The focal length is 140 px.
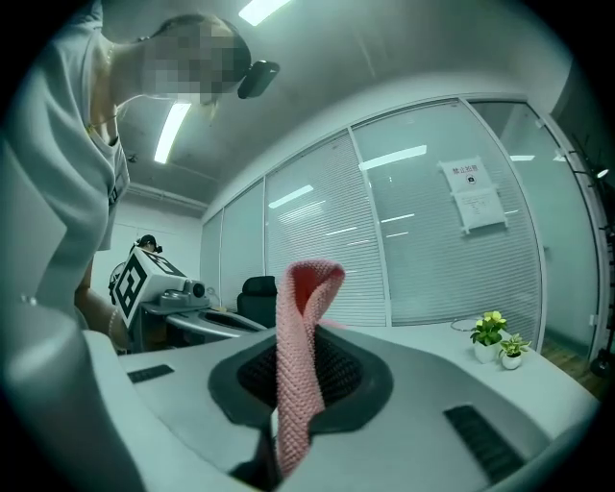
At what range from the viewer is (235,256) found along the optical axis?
1676 millimetres

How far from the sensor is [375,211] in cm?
86.7

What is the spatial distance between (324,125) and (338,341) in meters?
1.687

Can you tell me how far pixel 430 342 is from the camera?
1.419 feet

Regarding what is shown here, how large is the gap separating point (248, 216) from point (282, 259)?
30.03 inches

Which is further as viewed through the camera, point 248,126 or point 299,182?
point 248,126

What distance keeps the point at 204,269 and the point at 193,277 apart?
354mm

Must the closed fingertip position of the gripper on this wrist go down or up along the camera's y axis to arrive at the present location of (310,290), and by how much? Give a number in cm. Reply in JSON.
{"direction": "up", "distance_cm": 2.4}

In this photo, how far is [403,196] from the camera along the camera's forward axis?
2.550ft

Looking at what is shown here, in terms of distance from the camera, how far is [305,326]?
0.288ft

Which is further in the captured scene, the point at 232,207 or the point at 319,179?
the point at 232,207

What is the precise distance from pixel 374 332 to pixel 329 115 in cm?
187.0

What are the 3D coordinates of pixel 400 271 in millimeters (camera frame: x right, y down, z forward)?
(536, 125, 757)

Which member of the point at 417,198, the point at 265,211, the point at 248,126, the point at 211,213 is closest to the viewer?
the point at 417,198

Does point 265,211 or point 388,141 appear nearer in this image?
point 388,141

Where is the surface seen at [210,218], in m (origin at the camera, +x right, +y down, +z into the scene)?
(-1.758, -0.571, 2.318)

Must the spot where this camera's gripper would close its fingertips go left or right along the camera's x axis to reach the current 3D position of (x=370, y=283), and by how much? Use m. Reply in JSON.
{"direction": "right", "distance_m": 0.390}

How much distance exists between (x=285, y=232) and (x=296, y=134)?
3.732ft

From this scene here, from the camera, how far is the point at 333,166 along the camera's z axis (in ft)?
3.483

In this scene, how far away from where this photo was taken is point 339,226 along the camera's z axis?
0.990 meters

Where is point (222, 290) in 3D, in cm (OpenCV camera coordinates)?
(-118.5, 56.4, 180.7)

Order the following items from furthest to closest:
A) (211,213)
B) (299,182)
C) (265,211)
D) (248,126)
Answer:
(211,213), (248,126), (265,211), (299,182)

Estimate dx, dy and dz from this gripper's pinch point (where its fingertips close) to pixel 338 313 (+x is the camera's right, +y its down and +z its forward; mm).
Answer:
(213, 374, 810)

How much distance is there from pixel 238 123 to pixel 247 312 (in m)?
2.592

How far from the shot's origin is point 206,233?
93.94 inches

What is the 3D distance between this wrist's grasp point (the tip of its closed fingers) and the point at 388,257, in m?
0.850

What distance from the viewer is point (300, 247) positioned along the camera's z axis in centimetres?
115.5
